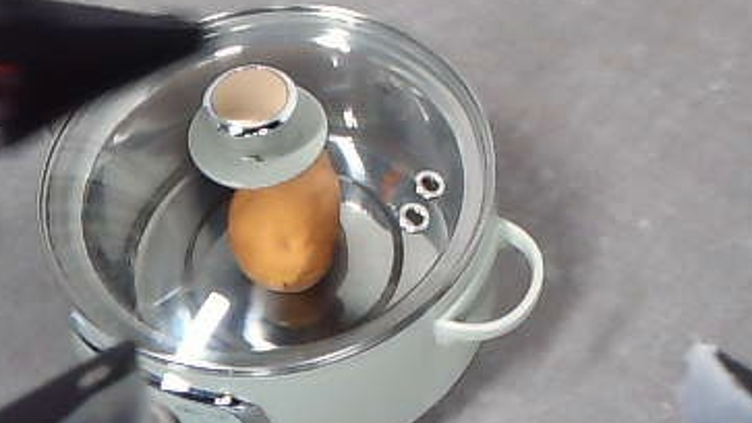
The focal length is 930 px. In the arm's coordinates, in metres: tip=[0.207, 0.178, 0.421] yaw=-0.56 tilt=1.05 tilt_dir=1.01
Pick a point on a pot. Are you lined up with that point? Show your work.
Pot: pixel (307, 361)
Going straight down, the gripper lands: below the image
Gap right in the image ~ -0.045 m
Gap up in the image ~ 0.144 m
Image right, in the arm's axes = (cos(yaw), sin(yaw)) = (cos(-0.56), sin(-0.56)) = (0.847, -0.531)
Image up, in the arm's axes = (-sin(yaw), cos(yaw)) = (0.531, 0.847)
Move = gap right * image right + gap up * image up = -0.045 * (0.847, -0.531) + 0.144 * (0.531, 0.847) = (0.038, 0.146) m
Goal = tip + move = (0.207, 0.178) + (0.038, 0.146) = (0.245, 0.324) m
Length of the move = sqrt(0.038**2 + 0.146**2) = 0.151 m
Lined up (within 0.02 m)? 0.151 >= 0.02, so no
